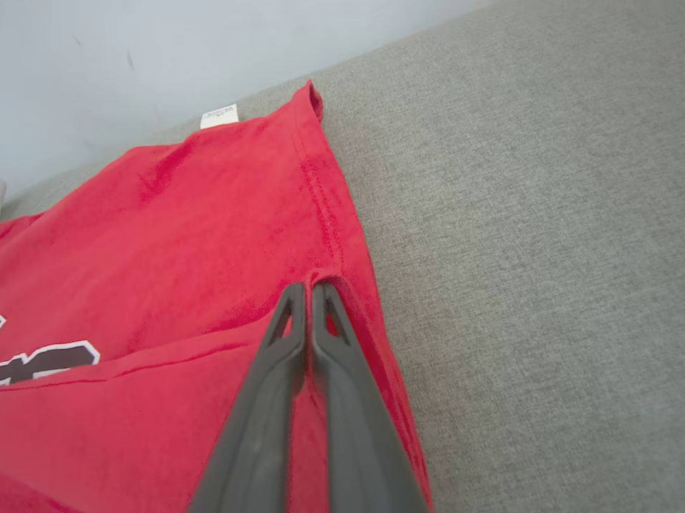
depth reading for the lettering at (x=55, y=358) = 0.168m
more distant of point (x=486, y=340) / the red cotton jersey at (x=149, y=234) = the red cotton jersey at (x=149, y=234)
depth at the plain pale grey wall at (x=43, y=72) = 0.354m
camera-to-point (x=518, y=276) distance = 0.142m
point (x=130, y=78) depth (from camera) = 0.379m
camera range to point (x=459, y=245) = 0.154m
point (x=392, y=112) distance from lens = 0.211m
